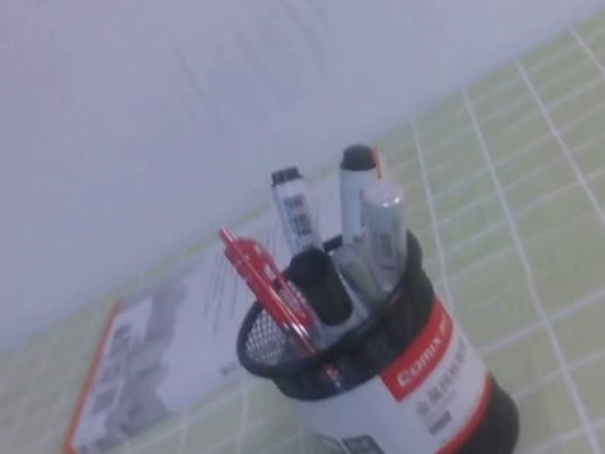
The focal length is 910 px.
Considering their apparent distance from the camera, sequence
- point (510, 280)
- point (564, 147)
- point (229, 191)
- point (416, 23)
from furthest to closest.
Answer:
point (229, 191) → point (416, 23) → point (564, 147) → point (510, 280)

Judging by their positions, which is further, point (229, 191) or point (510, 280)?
point (229, 191)

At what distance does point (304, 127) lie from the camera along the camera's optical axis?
2.605ft

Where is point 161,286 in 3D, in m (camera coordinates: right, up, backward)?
(-0.115, -0.049, -0.750)

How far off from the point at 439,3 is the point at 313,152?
0.164 meters

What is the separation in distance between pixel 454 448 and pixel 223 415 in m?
0.220

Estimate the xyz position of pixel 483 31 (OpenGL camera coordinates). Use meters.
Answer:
(0.147, 0.160, -0.749)

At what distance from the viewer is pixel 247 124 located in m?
0.795

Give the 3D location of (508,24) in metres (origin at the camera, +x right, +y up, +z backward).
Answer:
(0.168, 0.164, -0.745)

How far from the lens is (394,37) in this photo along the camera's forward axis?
29.72 inches

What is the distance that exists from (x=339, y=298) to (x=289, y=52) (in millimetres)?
466

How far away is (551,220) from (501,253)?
0.112ft

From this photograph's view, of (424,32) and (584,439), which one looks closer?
(584,439)

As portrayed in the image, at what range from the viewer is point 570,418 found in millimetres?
385

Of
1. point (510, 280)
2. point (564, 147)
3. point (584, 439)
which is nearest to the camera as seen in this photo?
point (584, 439)

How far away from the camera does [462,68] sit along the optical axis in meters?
0.763

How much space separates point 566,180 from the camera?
0.545 metres

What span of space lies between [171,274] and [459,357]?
423 mm

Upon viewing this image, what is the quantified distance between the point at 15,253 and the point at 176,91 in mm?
226

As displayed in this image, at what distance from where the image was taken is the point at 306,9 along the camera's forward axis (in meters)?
0.750

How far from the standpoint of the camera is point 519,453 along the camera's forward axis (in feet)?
1.266

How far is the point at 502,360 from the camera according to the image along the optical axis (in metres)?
0.442

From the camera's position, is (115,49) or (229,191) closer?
(115,49)
